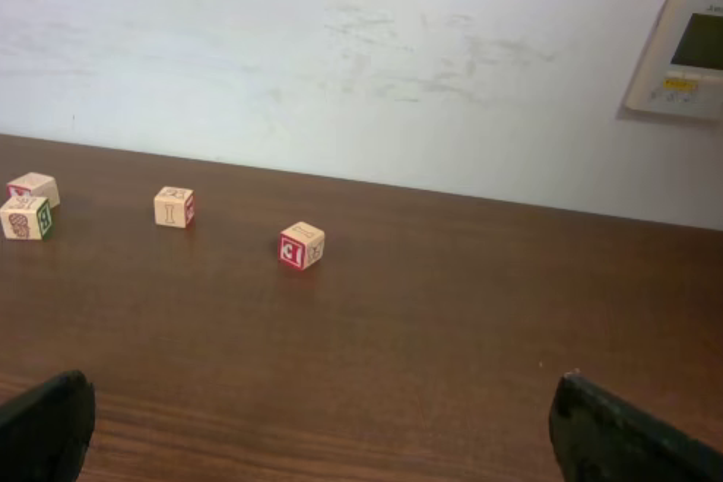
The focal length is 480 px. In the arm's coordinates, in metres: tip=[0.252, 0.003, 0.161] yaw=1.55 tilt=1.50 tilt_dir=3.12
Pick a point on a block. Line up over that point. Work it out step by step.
Block: at (303, 237)
Going straight down, the gripper lands: below the picture
Offset right in the picture: about -0.004 m
Offset up in the picture: about 0.304 m
Picture right, in the arm's axes = (cos(yaw), sin(yaw)) = (cos(1.55), sin(1.55)) = (0.021, 1.000)
Picture up, in the arm's axes = (-sin(yaw), cos(yaw)) = (-1.000, 0.021)
Move = offset right * picture right + offset up * picture up = -0.004 * (0.021, 1.000) + 0.304 * (-1.000, 0.021) = (-0.304, 0.002) m
New position = tip + move = (0.252, 0.003) + (-0.304, 0.002) = (-0.052, 0.005) m
Distance to move = sqrt((-0.304)^2 + 0.002^2) = 0.304 m
Lined up to begin with (within 0.02 m)? 0.304 >= 0.02, so no
